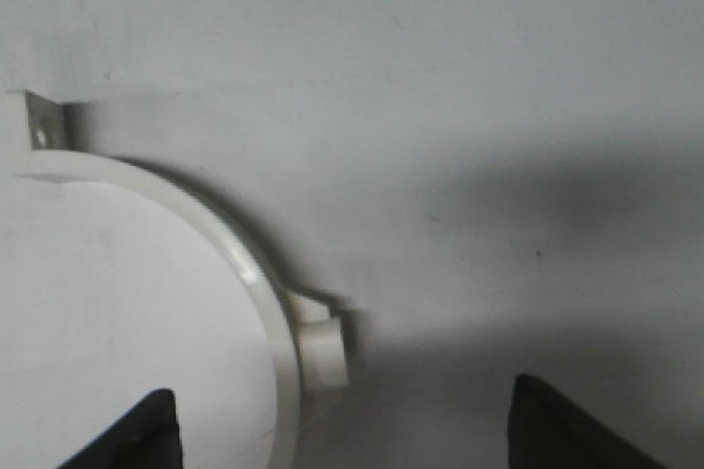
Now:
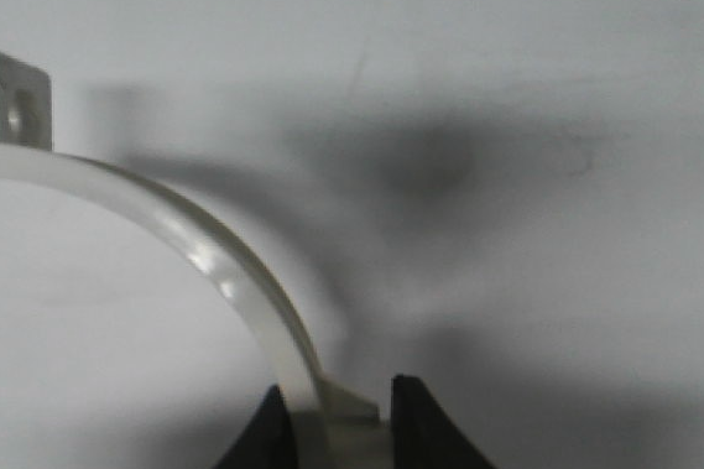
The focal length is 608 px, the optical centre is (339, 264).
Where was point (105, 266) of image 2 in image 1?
out of view
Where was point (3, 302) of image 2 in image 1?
out of view
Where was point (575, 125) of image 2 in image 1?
out of view
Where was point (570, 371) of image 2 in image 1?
out of view
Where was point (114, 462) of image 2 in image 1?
out of view
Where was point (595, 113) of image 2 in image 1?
out of view
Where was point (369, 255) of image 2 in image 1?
out of view
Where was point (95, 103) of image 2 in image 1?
out of view
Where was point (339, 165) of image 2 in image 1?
out of view
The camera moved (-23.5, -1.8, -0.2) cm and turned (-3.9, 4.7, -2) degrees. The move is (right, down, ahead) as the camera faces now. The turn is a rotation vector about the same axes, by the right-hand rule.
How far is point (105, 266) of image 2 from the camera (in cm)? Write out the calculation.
Same point in image 1: out of view, so can't triangulate
Estimated depth ≈ 14.9 cm
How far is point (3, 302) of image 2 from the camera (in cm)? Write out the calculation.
Same point in image 1: out of view, so can't triangulate
Estimated depth ≈ 14.8 cm
